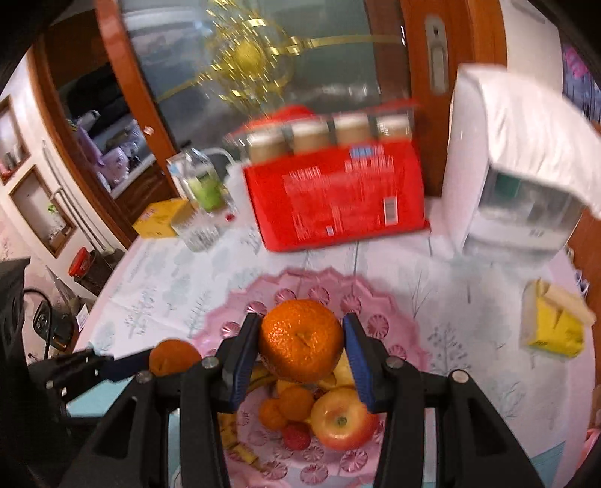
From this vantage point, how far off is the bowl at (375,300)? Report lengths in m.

0.252

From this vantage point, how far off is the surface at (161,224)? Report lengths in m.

0.501

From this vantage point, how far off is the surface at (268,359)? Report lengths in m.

0.105

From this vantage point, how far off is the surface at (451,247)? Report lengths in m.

0.339

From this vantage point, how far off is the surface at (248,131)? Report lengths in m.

0.312

